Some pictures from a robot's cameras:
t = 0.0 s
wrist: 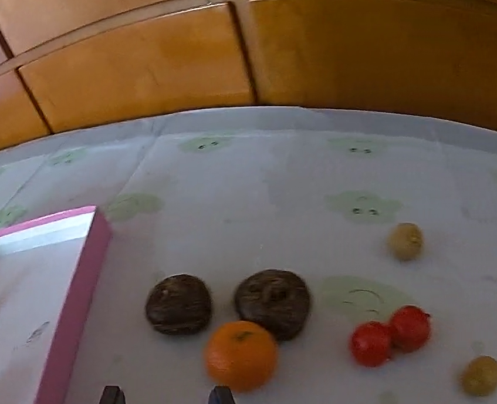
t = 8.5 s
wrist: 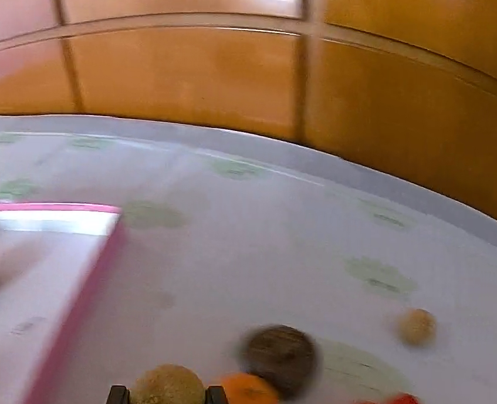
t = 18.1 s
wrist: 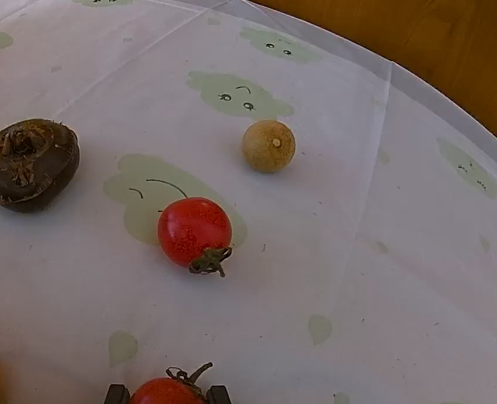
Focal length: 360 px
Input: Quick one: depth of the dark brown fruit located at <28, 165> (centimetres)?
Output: The range from the camera to the dark brown fruit located at <28, 165> is 12.7 centimetres.
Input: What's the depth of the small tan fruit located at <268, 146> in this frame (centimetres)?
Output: The z-distance from the camera to the small tan fruit located at <268, 146> is 17.1 centimetres.
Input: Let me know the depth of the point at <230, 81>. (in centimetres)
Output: The point at <230, 81> is at a depth of 22.9 centimetres.
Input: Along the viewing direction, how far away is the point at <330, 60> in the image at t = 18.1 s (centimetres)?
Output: The distance from the camera to the point at <330, 60> in the image at t = 18.1 s comes out to 29.0 centimetres.
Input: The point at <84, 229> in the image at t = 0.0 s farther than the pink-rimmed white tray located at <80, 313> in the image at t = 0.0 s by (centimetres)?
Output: The distance from the camera to the point at <84, 229> in the image at t = 0.0 s exceeds that to the pink-rimmed white tray located at <80, 313> in the image at t = 0.0 s by 7.7 centimetres.
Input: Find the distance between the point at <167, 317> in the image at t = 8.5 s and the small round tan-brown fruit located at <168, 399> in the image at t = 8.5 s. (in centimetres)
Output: The small round tan-brown fruit located at <168, 399> in the image at t = 8.5 s lies at a distance from the point at <167, 317> in the image at t = 8.5 s of about 14.9 centimetres.
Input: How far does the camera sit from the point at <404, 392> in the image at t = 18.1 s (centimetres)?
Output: Looking through the camera, the point at <404, 392> in the image at t = 18.1 s is about 13.2 centimetres away.
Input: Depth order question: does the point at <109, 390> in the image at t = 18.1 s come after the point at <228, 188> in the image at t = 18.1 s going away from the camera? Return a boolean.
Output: False
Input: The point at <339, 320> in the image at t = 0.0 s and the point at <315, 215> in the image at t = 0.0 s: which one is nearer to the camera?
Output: In the depth comparison of the point at <339, 320> in the image at t = 0.0 s and the point at <315, 215> in the image at t = 0.0 s, the closer one is the point at <339, 320> in the image at t = 0.0 s.
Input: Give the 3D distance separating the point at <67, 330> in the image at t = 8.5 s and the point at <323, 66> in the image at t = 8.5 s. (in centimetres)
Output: Going straight from the point at <67, 330> in the image at t = 8.5 s to the point at <323, 66> in the image at t = 8.5 s covers 40.0 centimetres.
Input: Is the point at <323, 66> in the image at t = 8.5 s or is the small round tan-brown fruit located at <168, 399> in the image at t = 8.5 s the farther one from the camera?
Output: Of the point at <323, 66> in the image at t = 8.5 s and the small round tan-brown fruit located at <168, 399> in the image at t = 8.5 s, the one with the larger depth is the point at <323, 66> in the image at t = 8.5 s.
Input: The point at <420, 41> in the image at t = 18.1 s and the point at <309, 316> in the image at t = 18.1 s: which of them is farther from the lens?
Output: Depth comparison of the point at <420, 41> in the image at t = 18.1 s and the point at <309, 316> in the image at t = 18.1 s: the farther is the point at <420, 41> in the image at t = 18.1 s.
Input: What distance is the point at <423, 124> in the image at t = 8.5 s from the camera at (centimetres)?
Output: As far as I can tell, the point at <423, 124> in the image at t = 8.5 s is 41.0 centimetres from the camera.
